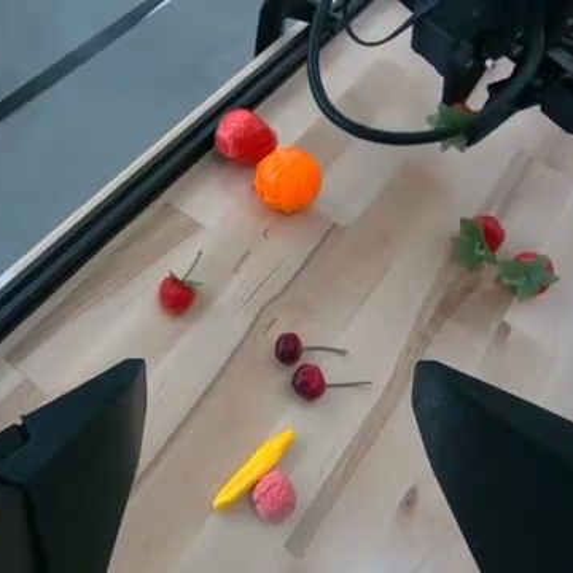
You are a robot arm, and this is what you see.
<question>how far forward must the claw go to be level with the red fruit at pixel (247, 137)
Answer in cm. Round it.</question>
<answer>Still 34 cm.</answer>
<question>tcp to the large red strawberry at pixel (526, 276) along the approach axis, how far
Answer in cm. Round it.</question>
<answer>26 cm along the approach axis.</answer>
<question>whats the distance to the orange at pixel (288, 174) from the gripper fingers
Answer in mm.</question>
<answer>About 310 mm.</answer>
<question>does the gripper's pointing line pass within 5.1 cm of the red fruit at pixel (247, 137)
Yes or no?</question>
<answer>yes</answer>
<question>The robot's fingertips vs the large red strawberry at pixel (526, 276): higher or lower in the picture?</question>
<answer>The robot's fingertips are lower in the picture.</answer>
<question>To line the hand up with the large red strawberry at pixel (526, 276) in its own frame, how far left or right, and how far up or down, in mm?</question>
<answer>Shift 200 mm right and 60 mm down.</answer>
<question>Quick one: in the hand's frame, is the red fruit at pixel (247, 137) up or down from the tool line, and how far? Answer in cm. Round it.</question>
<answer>You'd move 3 cm up.</answer>
